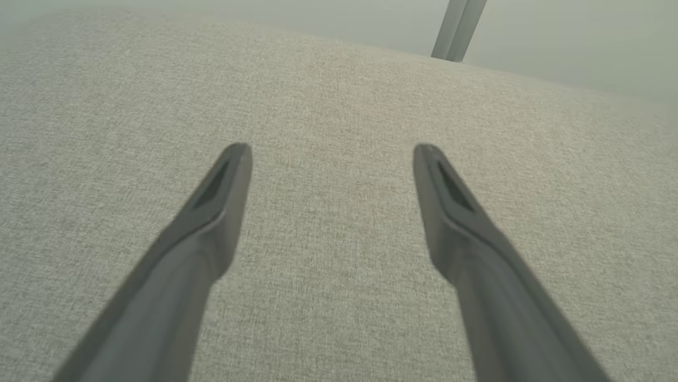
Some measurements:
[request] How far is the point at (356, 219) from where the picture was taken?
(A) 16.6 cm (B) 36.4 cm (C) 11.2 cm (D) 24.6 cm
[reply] (D) 24.6 cm
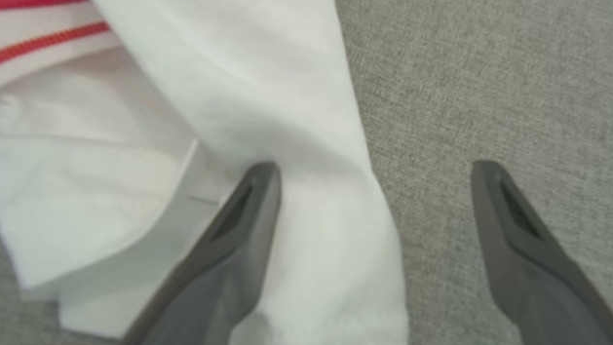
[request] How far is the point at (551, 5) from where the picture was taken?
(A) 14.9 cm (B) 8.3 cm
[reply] (A) 14.9 cm
